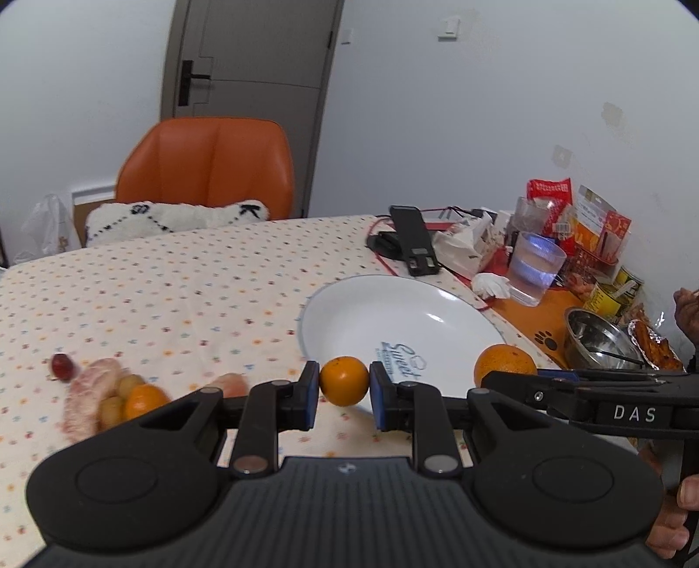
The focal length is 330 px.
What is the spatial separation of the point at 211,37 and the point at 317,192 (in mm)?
1073

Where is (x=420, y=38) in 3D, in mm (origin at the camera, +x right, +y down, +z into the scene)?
(288, -991, 959)

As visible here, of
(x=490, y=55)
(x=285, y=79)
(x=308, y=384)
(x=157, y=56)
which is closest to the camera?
(x=308, y=384)

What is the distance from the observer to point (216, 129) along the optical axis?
28.33 inches

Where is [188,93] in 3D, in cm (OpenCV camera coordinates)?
(-75.8, -95.4, 120.6)

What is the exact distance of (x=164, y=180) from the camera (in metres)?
0.699

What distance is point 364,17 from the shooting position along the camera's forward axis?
1173mm

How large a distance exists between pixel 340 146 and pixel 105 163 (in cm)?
120.9

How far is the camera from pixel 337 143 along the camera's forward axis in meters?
1.568

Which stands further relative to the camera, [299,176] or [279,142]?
[299,176]

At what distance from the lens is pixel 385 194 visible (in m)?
1.333

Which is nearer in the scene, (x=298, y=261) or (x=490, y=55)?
(x=298, y=261)

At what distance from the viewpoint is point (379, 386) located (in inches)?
4.77

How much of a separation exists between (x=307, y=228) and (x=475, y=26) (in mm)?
951

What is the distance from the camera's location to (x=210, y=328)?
303 mm

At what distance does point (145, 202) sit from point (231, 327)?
55.4 centimetres

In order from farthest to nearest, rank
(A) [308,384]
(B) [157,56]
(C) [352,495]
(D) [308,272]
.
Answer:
(B) [157,56], (D) [308,272], (A) [308,384], (C) [352,495]

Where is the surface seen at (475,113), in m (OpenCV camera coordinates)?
(0.416, -0.581, 0.880)

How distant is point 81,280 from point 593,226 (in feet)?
3.239

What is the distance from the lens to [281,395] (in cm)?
10.8

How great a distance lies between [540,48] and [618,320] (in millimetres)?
798

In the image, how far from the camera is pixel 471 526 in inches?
1.61
